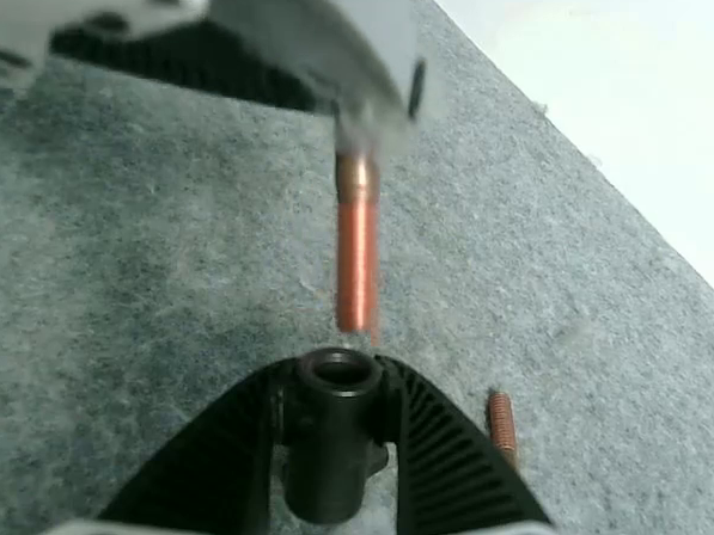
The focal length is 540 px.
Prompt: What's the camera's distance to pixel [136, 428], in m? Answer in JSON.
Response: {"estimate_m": 0.16}

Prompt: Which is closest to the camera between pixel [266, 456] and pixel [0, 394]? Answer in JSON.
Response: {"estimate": "pixel [266, 456]"}

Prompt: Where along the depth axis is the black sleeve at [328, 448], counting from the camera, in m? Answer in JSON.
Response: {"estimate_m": 0.11}

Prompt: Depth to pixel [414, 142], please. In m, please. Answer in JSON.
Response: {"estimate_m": 0.33}

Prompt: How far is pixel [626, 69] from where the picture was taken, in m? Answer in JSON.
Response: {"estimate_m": 0.40}

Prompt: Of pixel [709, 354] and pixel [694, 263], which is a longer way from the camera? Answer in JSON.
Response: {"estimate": "pixel [694, 263]"}

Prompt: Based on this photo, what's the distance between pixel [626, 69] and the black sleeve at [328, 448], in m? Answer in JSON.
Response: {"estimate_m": 0.40}

